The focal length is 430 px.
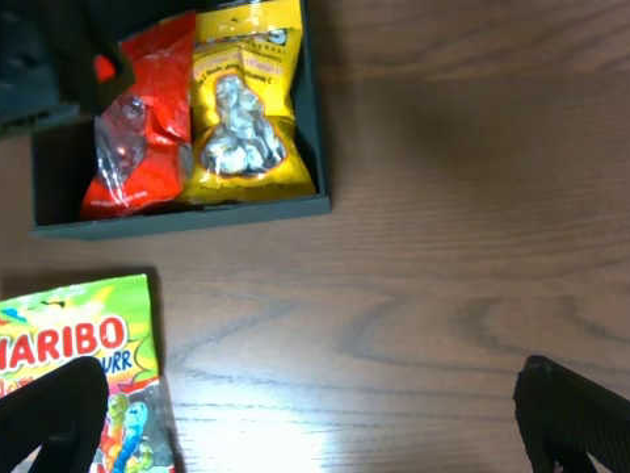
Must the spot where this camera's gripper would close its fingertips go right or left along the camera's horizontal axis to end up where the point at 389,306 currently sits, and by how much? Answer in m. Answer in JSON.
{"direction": "right", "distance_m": 0.060}

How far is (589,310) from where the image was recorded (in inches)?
12.92

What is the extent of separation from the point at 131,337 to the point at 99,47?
0.679ft

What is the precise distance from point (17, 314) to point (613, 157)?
476mm

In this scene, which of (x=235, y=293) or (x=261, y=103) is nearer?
(x=261, y=103)

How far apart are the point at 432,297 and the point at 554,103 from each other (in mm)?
185

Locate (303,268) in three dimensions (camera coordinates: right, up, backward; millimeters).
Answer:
(-9, -26, -342)

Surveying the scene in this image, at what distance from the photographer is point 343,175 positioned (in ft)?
1.135

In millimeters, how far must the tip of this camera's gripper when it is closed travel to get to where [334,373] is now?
251

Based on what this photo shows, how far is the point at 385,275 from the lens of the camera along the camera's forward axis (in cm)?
33.8

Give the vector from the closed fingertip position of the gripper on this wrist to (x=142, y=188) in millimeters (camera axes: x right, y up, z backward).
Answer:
(-118, 68, -197)

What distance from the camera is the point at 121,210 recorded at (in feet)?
0.984

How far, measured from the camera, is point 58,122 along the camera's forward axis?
6.91 inches

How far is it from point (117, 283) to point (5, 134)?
178 millimetres

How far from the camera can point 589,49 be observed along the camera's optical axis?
344 mm

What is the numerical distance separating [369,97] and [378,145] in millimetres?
40

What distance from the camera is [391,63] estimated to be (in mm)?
351

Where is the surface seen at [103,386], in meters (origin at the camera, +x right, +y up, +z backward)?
(-0.048, -0.034, -0.095)

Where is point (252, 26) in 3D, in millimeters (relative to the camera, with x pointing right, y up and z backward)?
(-47, 156, -315)

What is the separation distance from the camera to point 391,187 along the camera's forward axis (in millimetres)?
343

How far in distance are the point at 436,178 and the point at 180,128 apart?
0.653 feet

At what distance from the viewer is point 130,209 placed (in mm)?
299

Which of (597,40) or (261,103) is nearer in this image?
(261,103)

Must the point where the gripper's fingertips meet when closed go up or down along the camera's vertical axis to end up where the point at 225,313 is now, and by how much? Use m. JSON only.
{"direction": "down", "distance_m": 0.027}

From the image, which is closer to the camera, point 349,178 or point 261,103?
point 261,103
